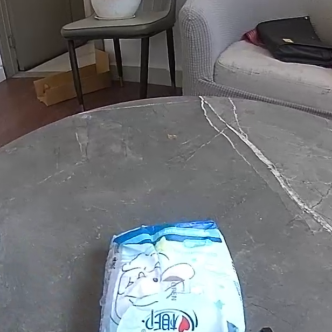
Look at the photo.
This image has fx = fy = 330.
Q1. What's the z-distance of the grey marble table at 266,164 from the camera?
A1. 23.9 centimeters

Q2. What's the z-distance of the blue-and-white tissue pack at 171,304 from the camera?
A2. 11.9 centimeters

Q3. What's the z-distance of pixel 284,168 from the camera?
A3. 23.4 centimeters

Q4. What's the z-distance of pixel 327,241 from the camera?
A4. 17.6 centimeters

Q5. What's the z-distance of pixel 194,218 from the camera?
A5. 19.1 centimeters

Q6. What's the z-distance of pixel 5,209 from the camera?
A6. 20.2 centimeters

